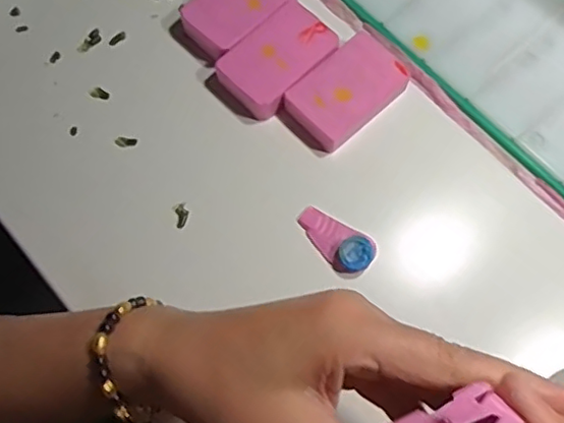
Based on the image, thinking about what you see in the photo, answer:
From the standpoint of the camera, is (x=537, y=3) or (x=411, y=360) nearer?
(x=411, y=360)

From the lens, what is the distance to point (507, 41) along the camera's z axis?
1.274 ft

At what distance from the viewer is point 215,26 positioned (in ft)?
1.265

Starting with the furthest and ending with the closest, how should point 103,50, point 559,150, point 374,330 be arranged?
1. point 103,50
2. point 559,150
3. point 374,330

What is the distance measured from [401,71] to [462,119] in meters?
0.051

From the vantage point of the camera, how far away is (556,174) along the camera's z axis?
0.364m

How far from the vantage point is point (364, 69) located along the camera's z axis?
0.371 meters

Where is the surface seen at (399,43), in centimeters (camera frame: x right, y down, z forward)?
(7.7, -11.0, 39.4)

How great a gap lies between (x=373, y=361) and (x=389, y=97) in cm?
20.5

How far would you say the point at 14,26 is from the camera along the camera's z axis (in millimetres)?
414

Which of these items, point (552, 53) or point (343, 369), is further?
point (552, 53)

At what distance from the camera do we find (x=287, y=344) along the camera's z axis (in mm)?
219

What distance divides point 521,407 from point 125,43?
1.089 feet

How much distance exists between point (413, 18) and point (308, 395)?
272 millimetres

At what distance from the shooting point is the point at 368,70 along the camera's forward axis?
1.217 feet

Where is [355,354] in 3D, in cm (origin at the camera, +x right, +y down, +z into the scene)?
(2.6, 5.1, 21.5)

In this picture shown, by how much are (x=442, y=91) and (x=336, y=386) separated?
22.9cm

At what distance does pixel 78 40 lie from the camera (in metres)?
0.407

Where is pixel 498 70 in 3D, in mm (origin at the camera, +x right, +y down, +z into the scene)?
(137, -90, 383)

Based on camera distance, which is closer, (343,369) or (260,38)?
(343,369)

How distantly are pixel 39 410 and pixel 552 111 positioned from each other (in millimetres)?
330

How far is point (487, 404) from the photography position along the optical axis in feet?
0.638

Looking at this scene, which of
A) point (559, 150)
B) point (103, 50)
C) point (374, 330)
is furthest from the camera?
point (103, 50)
